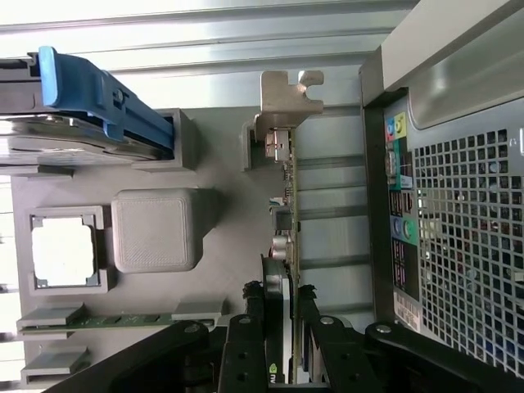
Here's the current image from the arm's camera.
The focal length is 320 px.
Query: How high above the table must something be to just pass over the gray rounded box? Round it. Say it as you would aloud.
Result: Fourteen centimetres
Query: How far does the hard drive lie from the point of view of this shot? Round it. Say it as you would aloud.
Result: Eleven centimetres
